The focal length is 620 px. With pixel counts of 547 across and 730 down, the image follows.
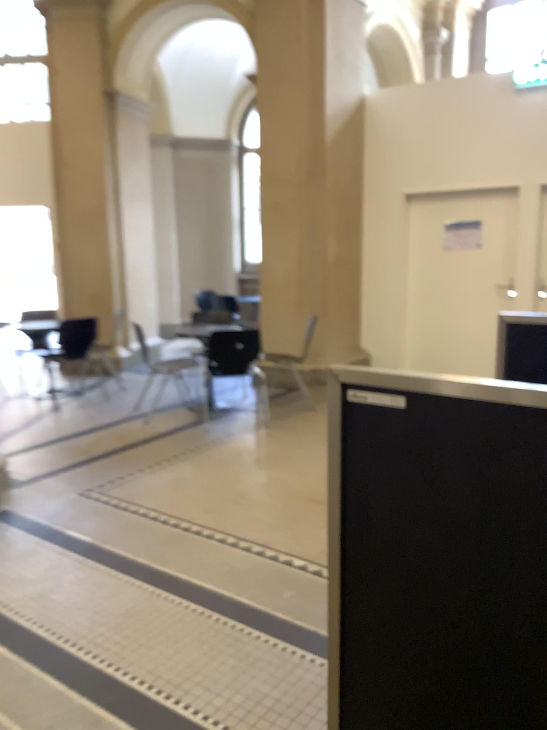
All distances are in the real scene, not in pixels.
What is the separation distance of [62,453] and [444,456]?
370 cm

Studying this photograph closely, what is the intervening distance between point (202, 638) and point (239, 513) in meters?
1.11

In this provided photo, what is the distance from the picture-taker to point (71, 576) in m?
2.73

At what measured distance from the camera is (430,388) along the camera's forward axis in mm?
1109

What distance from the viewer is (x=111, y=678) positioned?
207cm

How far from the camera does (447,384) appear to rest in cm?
109

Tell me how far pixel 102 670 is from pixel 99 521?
1221mm

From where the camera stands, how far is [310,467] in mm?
4035

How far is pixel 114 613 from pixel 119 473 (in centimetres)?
162

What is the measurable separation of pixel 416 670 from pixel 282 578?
59.2 inches

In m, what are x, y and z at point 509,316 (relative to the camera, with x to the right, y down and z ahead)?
(0.82, -0.16, 2.16)

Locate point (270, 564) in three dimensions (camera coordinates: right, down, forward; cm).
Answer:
(-2, 91, 280)

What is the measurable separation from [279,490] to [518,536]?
268cm

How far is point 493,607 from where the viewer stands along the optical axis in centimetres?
111

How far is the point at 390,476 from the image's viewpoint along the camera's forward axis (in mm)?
1188

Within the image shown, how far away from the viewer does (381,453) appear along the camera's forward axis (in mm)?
1189

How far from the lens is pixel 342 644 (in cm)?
131

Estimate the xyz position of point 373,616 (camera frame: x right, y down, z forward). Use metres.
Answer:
(0.20, 0.51, 1.26)
